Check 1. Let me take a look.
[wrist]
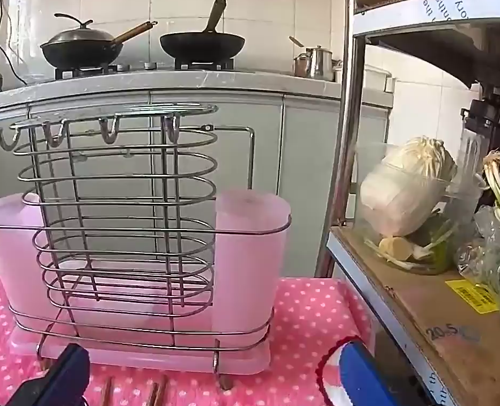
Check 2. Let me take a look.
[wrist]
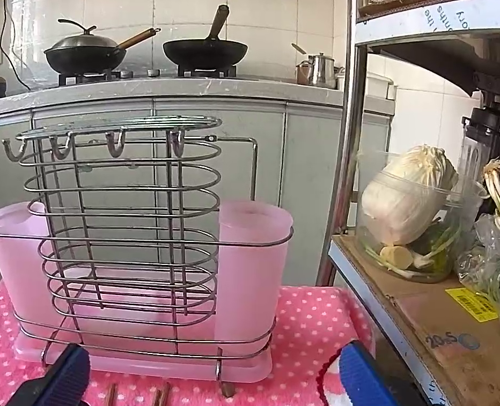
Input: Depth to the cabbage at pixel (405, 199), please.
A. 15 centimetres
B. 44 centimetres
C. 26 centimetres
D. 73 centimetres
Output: B
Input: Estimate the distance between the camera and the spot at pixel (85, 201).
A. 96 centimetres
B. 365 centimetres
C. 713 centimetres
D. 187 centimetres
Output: A
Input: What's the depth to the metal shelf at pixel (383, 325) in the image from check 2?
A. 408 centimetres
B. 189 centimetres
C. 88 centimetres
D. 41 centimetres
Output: D
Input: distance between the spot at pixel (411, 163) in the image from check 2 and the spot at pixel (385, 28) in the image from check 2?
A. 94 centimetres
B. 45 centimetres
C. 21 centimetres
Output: C
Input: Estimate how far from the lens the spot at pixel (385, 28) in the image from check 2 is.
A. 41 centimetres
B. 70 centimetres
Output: A
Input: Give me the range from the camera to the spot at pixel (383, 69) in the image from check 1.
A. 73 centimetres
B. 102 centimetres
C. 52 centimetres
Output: B
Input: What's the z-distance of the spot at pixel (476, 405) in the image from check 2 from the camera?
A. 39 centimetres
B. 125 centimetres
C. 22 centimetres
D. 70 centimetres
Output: C
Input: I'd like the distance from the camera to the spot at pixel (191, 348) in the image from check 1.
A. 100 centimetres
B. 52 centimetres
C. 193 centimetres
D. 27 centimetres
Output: D
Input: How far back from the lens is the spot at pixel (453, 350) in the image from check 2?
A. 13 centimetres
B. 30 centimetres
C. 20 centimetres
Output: B
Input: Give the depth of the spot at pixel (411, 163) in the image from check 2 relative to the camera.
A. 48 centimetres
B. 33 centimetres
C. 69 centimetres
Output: A
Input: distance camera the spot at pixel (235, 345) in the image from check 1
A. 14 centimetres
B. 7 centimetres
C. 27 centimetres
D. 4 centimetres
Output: C
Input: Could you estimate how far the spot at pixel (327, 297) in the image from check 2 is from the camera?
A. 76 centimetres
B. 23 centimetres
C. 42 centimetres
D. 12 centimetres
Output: C
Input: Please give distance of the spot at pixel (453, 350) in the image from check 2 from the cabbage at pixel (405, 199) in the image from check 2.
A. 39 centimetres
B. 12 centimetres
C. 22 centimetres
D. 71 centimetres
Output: C
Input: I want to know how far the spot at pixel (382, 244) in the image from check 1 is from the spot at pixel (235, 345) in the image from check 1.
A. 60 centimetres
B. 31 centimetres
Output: B
